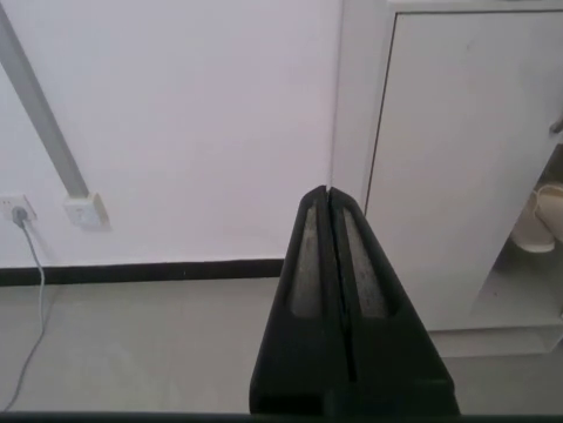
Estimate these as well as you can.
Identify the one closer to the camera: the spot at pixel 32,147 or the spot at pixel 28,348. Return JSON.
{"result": "spot at pixel 32,147"}
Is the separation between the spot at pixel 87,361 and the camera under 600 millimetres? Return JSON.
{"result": false}
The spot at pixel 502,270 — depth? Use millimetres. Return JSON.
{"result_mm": 1017}
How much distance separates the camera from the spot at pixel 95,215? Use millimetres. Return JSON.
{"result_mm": 995}
